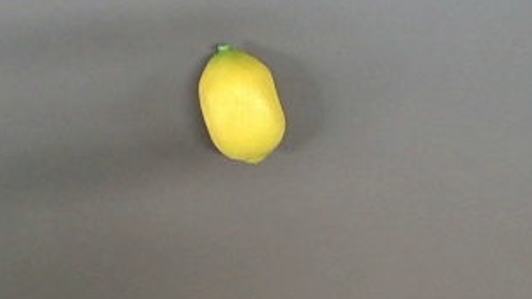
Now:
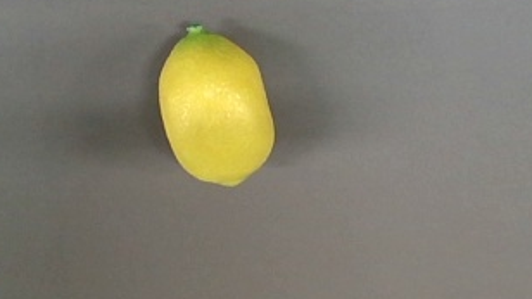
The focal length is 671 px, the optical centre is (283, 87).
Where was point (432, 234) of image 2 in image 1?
[410, 201]
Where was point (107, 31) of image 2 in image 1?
[157, 53]
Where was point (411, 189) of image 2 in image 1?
[391, 165]
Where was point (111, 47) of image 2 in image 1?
[160, 65]
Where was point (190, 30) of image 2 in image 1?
[220, 48]
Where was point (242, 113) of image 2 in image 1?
[261, 105]
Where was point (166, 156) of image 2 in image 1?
[203, 147]
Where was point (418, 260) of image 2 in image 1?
[400, 222]
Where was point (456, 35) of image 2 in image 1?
[416, 45]
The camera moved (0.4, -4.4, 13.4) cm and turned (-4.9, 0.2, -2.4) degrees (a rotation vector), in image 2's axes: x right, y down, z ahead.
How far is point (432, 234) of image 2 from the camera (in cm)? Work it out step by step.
In image 1: (410, 201)
Lens distortion: small
Corrected for the turn = (410, 201) rotated by (4.9, -0.2, 2.4) degrees = (403, 148)
Disparity in y = 148 - 234 = -86 px
Pixels from centre = 148 - 87 = 61 px
Depth = (focal length · move down - pixels from centre · move ahead) / disparity = (671 · (-4.4) - 61 · 13.4) / (-86) = (-2952.4 - 817.4) / (-86) = -3769.8 / (-86) = 43.8 cm
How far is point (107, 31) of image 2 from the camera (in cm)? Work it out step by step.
In image 1: (157, 53)
Lens distortion: small
Corrected for the turn = (157, 53) rotated by (4.9, -0.2, 2.4) degrees = (156, -10)
Disparity in x = 156 - 107 = 49 px
Pixels from centre = 156 - 283 = -127 px
Depth = (focal length · move right - pixels from centre · move ahead) / disparity = (671 · 0.4 - (-127) · 13.4) / 49 = (268.4 - (-1701.8)) / 49 = 1970.2 / 49 = 40.2 cm
